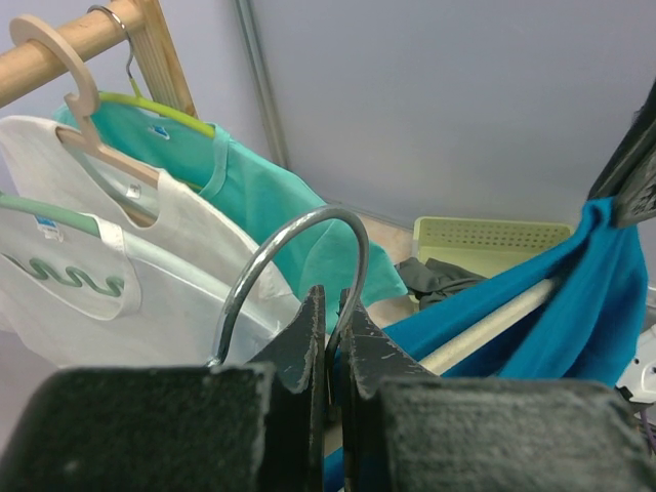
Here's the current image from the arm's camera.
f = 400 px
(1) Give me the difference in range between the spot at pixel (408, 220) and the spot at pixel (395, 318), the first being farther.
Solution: 16.9 centimetres.
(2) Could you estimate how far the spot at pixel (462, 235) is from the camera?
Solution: 82.3 centimetres.
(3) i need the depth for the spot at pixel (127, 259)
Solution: 29.5 centimetres.
